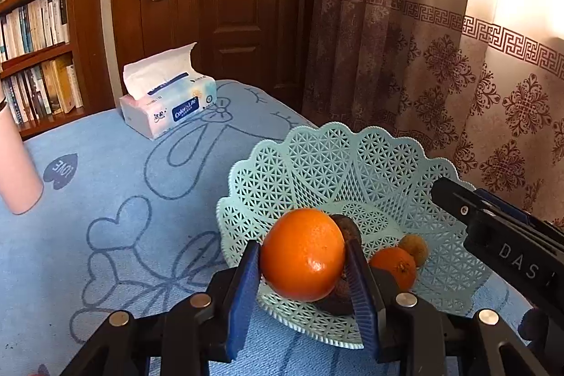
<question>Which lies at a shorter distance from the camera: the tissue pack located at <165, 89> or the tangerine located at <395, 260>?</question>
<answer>The tangerine.</answer>
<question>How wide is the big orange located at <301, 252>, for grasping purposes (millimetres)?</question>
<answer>34 millimetres.</answer>
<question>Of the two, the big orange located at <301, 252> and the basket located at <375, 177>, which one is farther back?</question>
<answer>The basket.</answer>
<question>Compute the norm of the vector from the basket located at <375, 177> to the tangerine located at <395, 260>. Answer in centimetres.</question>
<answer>11.1 centimetres.</answer>
